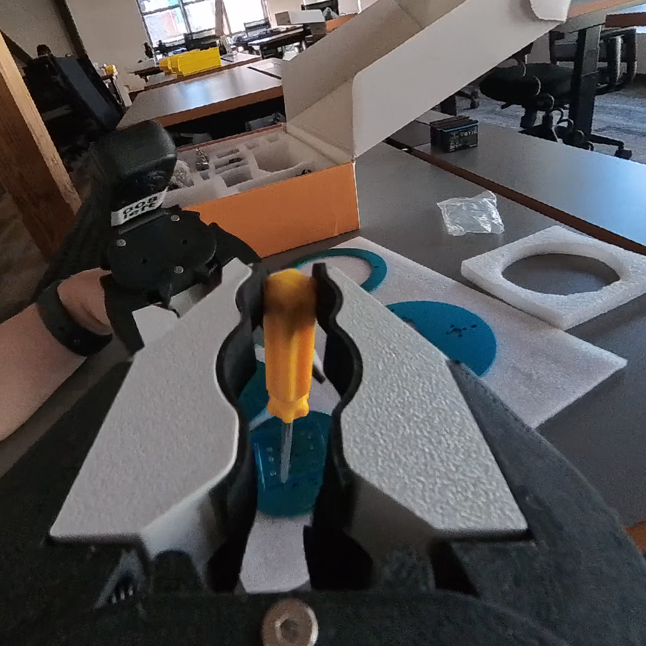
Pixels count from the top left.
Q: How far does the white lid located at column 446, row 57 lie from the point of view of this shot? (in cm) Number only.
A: 50.7
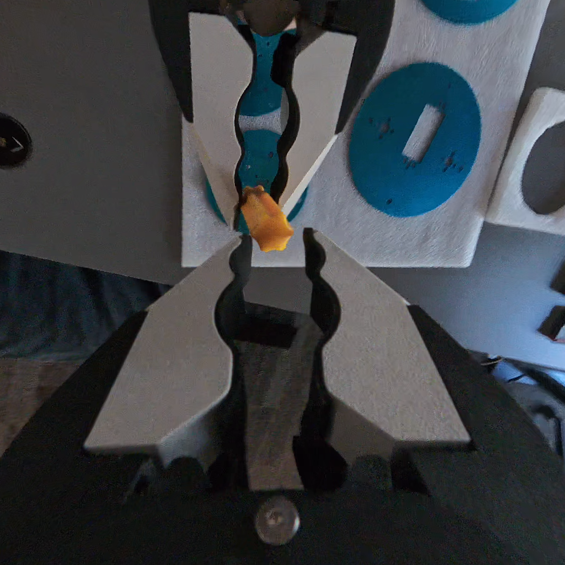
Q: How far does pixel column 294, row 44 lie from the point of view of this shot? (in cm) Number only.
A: 16.0
